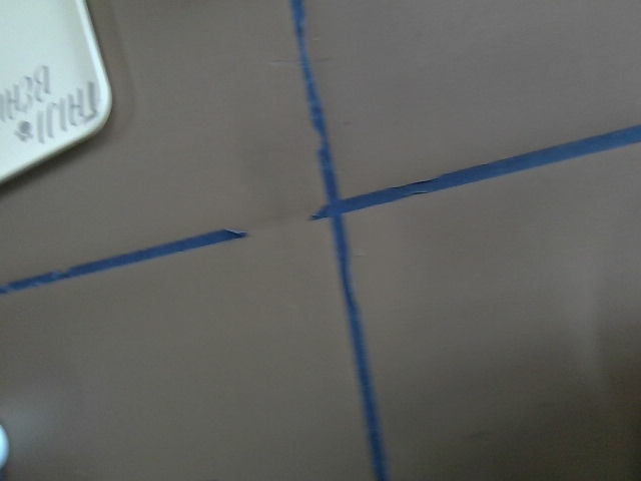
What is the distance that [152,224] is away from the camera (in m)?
0.391

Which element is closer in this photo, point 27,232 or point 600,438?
point 600,438

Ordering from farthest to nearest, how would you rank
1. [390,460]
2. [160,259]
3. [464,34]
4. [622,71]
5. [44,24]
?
1. [44,24]
2. [160,259]
3. [390,460]
4. [464,34]
5. [622,71]

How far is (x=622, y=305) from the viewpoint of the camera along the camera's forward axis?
0.280 metres

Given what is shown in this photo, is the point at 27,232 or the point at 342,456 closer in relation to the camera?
the point at 342,456

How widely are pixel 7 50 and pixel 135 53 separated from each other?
5.95 inches

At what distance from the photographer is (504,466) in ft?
1.001

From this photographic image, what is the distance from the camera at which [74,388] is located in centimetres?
42.5

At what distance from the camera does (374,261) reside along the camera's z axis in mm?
329

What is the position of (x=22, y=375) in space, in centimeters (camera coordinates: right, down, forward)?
(-28.9, 13.2, 44.6)

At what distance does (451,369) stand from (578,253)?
0.362 ft

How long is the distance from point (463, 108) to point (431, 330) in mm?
150

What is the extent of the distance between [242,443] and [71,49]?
371mm

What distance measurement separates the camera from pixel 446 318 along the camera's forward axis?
1.032 ft

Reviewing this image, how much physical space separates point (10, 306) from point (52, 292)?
0.189ft

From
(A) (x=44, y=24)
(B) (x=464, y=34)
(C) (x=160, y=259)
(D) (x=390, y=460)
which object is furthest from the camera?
(A) (x=44, y=24)

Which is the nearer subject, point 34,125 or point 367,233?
point 367,233

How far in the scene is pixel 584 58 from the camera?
0.282 metres

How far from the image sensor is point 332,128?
1.103 feet

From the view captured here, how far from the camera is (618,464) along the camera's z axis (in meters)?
0.283

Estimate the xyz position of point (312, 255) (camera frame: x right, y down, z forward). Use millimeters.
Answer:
(-7, 12, 344)

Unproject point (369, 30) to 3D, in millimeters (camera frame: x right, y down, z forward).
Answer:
(33, -146, 325)

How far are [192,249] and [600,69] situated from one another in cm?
31.2
